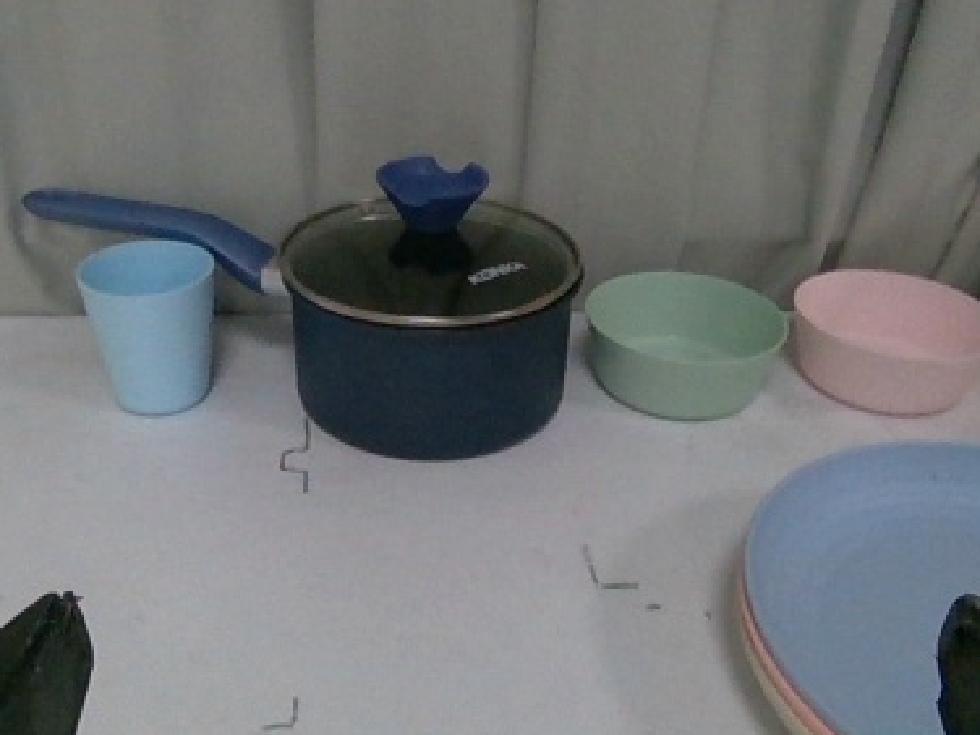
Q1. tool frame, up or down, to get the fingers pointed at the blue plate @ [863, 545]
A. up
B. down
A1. B

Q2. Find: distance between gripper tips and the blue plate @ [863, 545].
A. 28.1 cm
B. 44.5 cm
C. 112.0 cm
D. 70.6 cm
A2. B

